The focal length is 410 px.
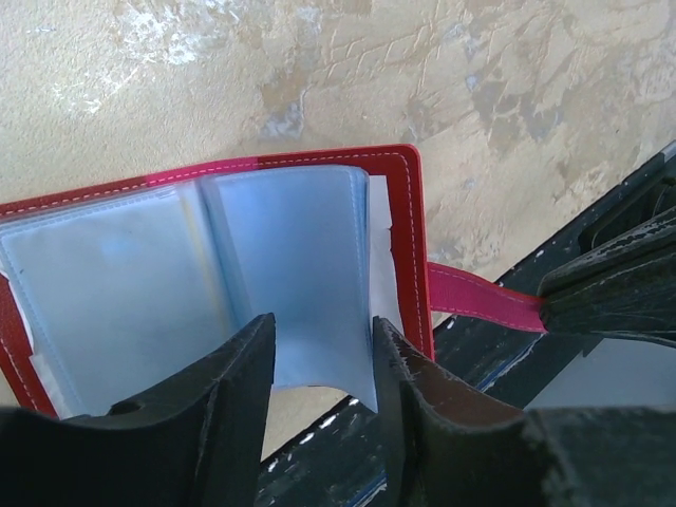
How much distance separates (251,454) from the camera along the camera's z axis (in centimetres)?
10.3

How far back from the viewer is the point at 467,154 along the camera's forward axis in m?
0.23

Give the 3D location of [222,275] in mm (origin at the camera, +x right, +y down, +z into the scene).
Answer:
(-46, 7, 155)

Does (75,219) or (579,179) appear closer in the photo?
(75,219)

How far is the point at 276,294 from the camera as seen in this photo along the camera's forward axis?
152mm

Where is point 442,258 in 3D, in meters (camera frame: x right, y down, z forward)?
(0.055, 0.001, 0.234)

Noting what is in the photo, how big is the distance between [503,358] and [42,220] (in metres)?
0.27

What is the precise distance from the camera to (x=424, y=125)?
20.5cm

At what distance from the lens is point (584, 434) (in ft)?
0.10

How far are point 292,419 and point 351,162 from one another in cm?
13.5

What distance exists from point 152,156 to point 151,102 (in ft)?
0.06

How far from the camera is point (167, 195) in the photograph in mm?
140

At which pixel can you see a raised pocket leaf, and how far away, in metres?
[306,264], 0.144 metres

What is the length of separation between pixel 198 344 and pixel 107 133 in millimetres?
81

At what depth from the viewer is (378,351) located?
0.12m

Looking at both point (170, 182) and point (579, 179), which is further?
point (579, 179)

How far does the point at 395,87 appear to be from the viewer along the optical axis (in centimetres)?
19.1
